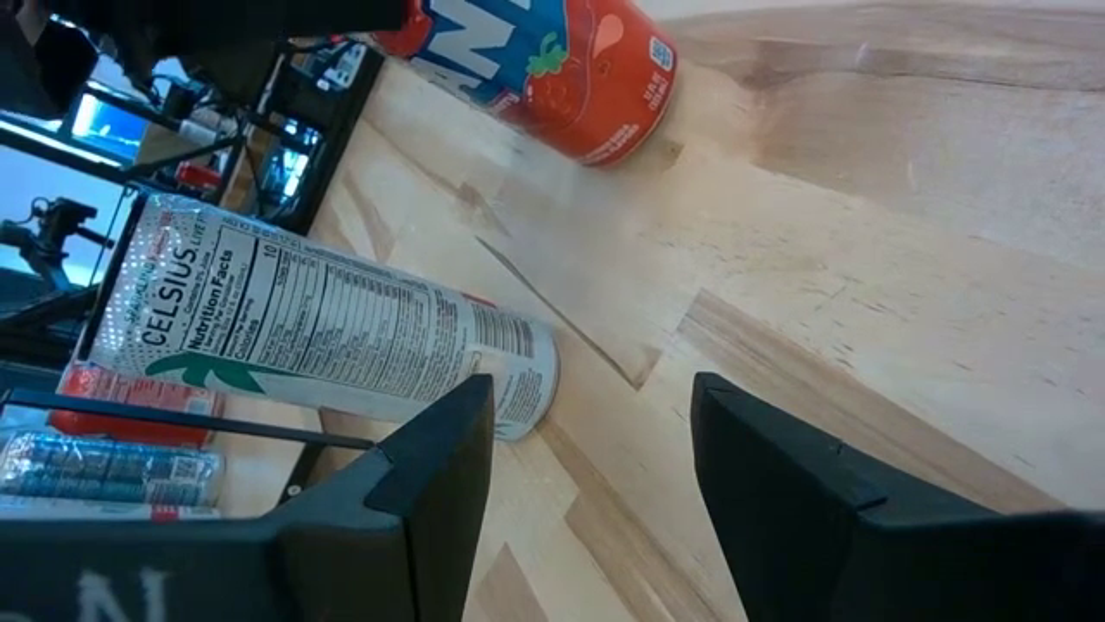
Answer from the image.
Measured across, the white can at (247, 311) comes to 5.2 centimeters.
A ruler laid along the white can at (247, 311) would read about 15.4 centimeters.
